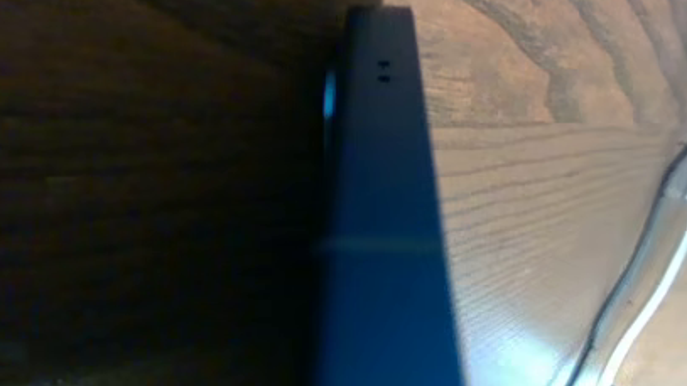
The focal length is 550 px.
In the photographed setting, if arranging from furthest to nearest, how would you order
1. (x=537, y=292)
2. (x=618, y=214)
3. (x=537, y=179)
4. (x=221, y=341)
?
(x=618, y=214), (x=537, y=292), (x=537, y=179), (x=221, y=341)

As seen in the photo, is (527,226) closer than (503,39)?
No

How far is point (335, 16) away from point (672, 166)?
0.975ft

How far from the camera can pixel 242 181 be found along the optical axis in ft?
0.222

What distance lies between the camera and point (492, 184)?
0.123m

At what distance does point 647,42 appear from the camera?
0.163 metres

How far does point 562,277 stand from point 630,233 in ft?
0.332

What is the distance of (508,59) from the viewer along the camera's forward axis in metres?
0.103

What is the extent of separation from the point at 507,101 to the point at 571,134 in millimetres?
47

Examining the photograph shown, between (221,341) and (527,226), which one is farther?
(527,226)

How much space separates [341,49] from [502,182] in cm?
7.6

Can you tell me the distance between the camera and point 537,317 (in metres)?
0.216

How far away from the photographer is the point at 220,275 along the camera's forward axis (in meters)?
0.072

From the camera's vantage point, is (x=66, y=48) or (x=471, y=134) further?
(x=471, y=134)

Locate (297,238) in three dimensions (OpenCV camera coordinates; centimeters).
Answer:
(-0.7, 0.7, 8.0)

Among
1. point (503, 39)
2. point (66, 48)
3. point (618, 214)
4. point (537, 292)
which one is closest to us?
point (66, 48)

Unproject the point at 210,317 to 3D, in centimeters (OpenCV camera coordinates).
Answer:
(-1.8, 1.7, 7.4)

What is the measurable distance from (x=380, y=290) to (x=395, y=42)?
3.3 cm

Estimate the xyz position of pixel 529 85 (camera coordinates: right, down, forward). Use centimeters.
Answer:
(3.9, -2.3, 11.4)

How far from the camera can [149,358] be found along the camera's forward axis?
0.069 meters

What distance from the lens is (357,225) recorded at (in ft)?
0.147

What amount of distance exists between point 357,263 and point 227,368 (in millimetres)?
48

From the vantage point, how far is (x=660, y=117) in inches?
8.59
